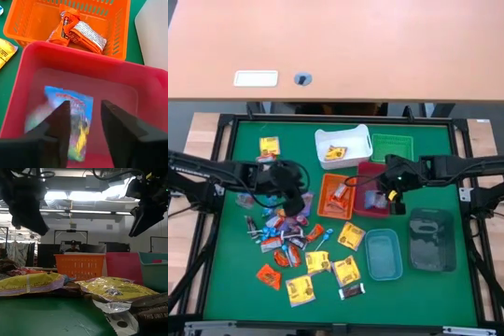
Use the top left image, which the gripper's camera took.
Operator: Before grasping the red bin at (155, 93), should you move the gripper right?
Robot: Yes.
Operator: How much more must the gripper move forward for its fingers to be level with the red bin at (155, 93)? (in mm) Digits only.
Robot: 94
